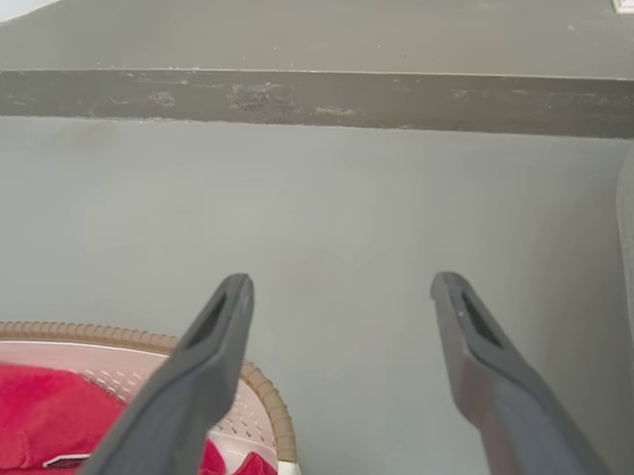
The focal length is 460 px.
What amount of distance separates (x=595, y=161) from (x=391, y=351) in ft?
0.972

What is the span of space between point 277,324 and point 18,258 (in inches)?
12.56

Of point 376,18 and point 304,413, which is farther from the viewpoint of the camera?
point 376,18

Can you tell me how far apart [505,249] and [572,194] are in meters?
0.096

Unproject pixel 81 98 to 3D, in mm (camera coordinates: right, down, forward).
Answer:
(-316, -186, 617)

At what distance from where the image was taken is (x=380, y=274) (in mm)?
428

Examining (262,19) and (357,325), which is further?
(262,19)

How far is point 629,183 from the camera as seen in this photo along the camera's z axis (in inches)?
11.43

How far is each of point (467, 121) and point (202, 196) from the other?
1.012 ft

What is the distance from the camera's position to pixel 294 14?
0.585 meters

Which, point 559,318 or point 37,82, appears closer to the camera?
point 559,318

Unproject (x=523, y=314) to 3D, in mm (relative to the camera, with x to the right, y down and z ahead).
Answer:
(176, 66, 383)

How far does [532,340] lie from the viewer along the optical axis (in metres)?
0.369

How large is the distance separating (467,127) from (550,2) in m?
0.180

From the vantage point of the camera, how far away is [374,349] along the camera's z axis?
1.267 ft

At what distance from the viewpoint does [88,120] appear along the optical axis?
2.098 ft

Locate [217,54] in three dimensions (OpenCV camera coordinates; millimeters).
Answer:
(-119, -220, 554)

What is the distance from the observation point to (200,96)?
1.861 ft

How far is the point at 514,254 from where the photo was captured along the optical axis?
41.8cm

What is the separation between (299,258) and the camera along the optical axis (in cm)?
45.2

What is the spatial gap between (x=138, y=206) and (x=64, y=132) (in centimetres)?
20.9
